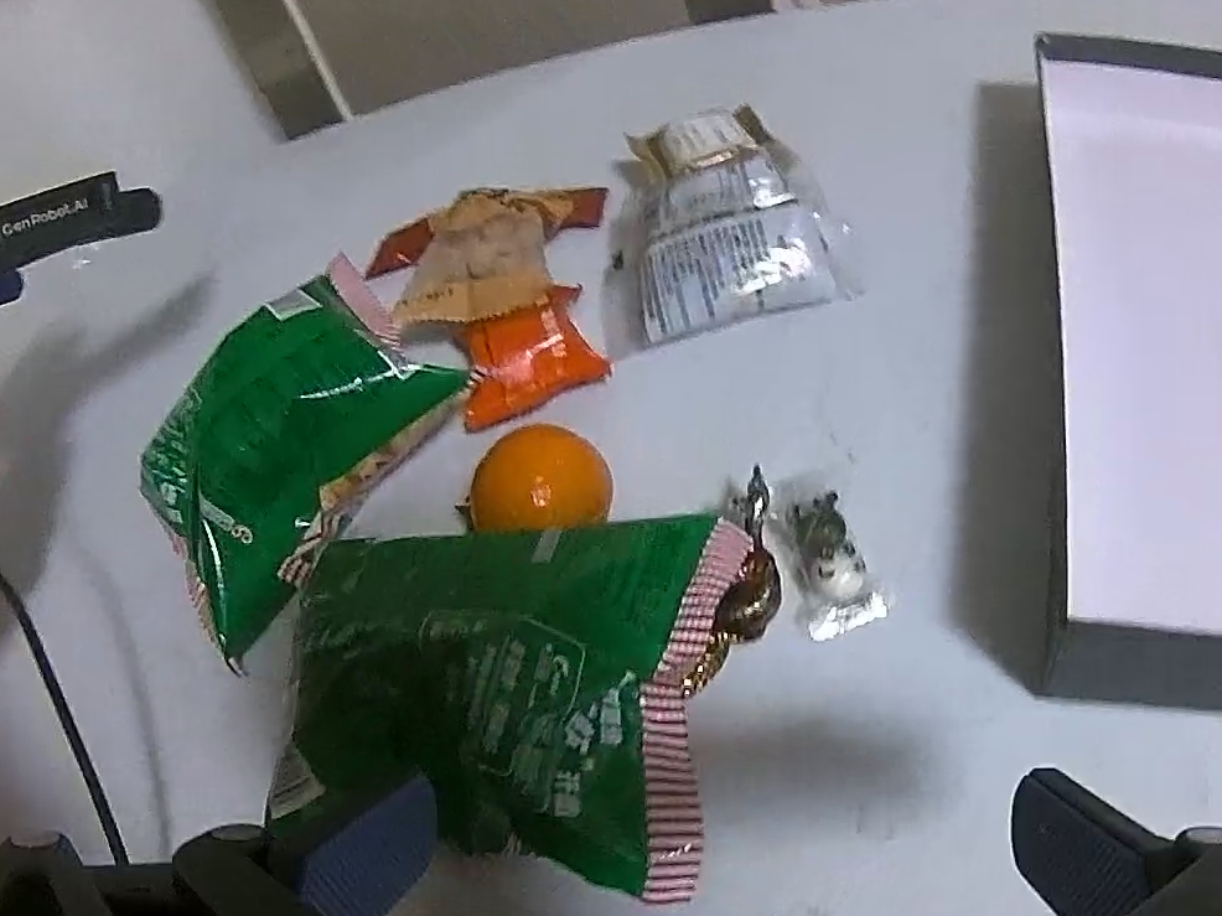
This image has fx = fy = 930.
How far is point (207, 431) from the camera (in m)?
0.274
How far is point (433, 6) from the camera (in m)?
0.533
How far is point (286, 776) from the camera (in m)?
0.201
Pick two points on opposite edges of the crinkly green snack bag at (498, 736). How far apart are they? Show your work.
Real span ≈ 8.2 cm
Endpoints: (474, 854), (542, 532)
Span in pixels = √((542 - 474)² + (854 - 532)²) = 329 px
